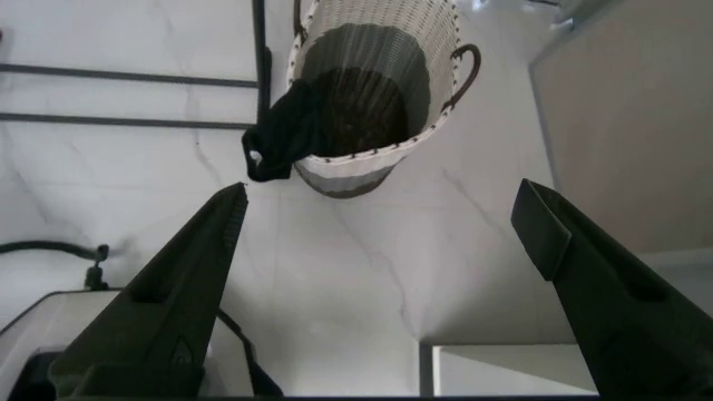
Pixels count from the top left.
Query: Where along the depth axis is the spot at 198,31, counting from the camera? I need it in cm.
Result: 110.4 cm
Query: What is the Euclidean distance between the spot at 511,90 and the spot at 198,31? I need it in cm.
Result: 108.5 cm
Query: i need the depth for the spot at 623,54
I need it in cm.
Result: 102.3 cm
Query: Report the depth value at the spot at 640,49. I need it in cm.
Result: 97.9 cm
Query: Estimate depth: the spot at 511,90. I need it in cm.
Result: 132.3 cm
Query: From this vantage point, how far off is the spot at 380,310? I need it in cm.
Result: 100.9 cm
